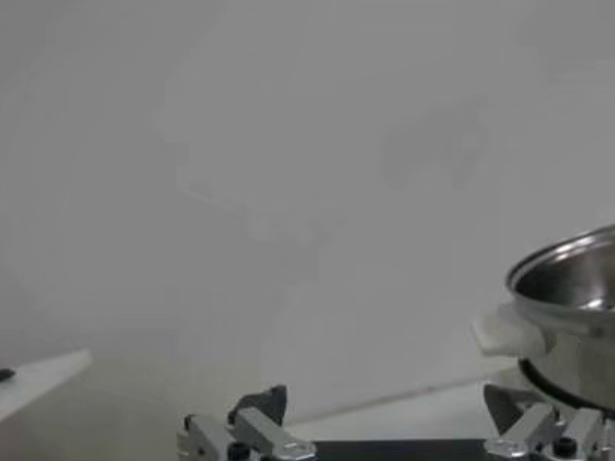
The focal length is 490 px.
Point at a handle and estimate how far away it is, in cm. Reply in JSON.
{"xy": [508, 334], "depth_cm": 36.0}
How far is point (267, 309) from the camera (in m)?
0.73
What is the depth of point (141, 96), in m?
0.67
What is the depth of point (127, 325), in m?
0.74
